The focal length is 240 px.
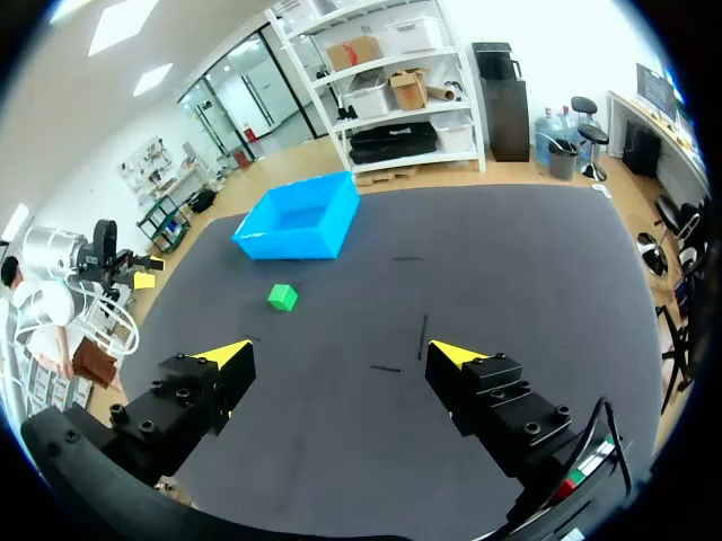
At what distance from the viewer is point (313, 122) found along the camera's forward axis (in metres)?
3.346

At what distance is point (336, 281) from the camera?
14.62 inches

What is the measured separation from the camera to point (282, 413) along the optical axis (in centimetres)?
25.3

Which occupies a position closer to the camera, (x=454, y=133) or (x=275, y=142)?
(x=454, y=133)

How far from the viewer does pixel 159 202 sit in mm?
3212

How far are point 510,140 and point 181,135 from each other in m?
5.422

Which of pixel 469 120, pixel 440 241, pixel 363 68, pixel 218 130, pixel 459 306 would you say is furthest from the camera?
pixel 218 130

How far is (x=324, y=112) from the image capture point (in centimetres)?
158.8

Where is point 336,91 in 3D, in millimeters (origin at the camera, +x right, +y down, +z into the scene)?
(-109, -1568, 1776)

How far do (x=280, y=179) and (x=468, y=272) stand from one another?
284.4 cm

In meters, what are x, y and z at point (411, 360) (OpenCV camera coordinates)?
(0.070, 0.110, 0.248)

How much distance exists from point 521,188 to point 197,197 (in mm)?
4427

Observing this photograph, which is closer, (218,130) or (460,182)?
(460,182)

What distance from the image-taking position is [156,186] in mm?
3329

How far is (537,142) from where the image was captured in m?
1.238

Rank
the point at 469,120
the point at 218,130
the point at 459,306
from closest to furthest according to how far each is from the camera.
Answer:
the point at 459,306 < the point at 469,120 < the point at 218,130

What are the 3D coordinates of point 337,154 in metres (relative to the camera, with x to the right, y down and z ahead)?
(-0.126, -1.256, 2.577)

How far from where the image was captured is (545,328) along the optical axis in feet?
0.647

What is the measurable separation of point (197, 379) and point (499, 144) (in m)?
2.077

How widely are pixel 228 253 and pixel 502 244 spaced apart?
604 millimetres

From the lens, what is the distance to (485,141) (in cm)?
165.2

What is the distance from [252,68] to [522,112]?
3.948m

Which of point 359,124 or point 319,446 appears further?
point 359,124
